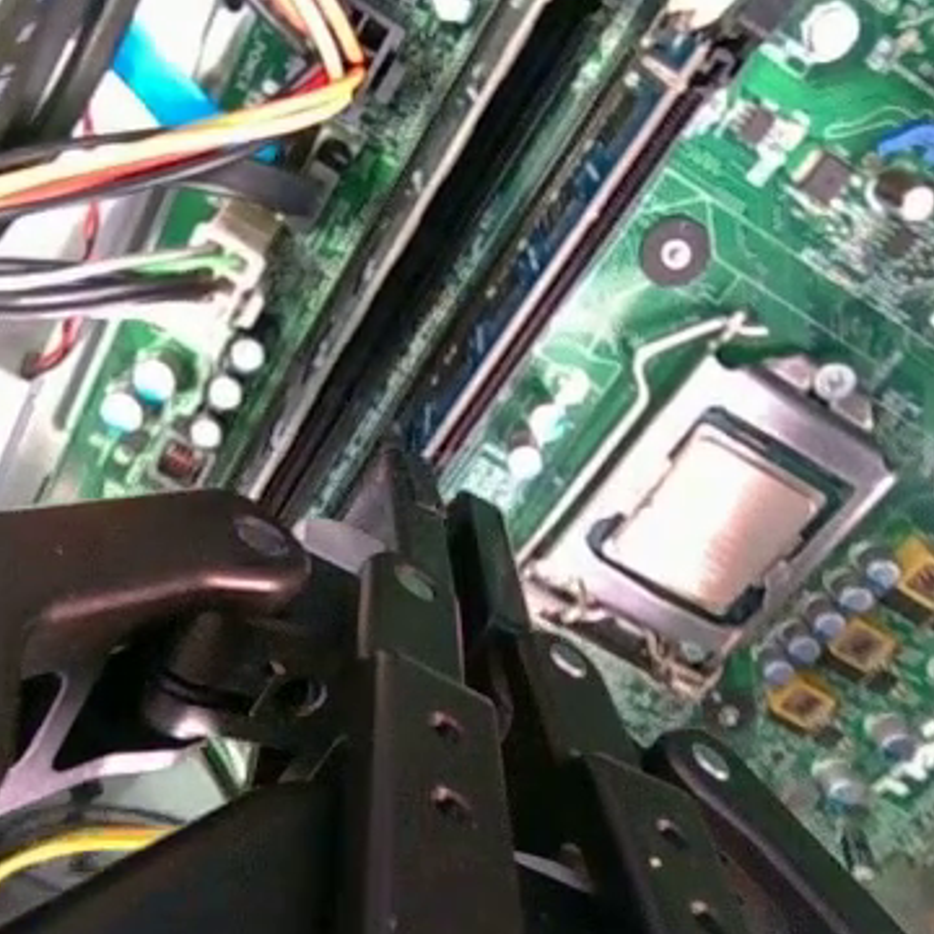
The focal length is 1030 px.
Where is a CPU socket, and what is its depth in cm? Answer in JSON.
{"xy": [691, 535], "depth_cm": 20.2}
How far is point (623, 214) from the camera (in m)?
0.174
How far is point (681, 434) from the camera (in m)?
0.192
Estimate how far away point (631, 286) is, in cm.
18.2
